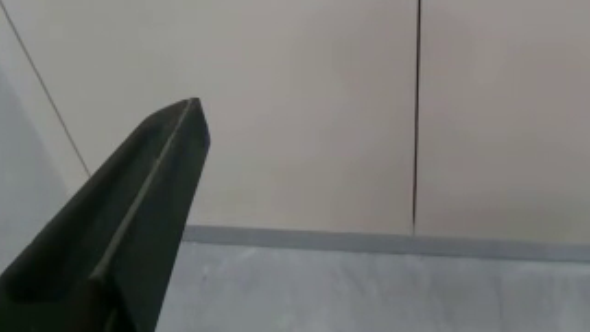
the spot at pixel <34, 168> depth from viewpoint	28.3 inches.
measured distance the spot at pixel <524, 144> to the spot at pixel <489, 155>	1.6 inches.
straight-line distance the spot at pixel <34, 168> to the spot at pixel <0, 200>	2.3 inches.
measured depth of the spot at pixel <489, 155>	25.0 inches.
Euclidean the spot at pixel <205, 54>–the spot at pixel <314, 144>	6.0 inches.
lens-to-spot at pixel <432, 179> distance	26.6 inches.
